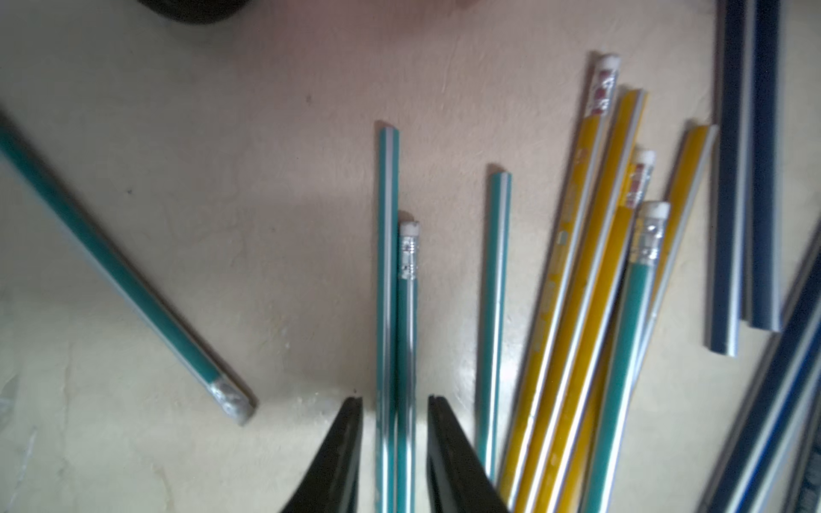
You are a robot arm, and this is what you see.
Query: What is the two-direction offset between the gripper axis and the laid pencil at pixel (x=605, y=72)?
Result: Right by 6.9 centimetres and up by 9.4 centimetres.
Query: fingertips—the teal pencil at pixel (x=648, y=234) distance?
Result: 10.0 centimetres.
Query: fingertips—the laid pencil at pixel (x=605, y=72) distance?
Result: 12.6 centimetres.
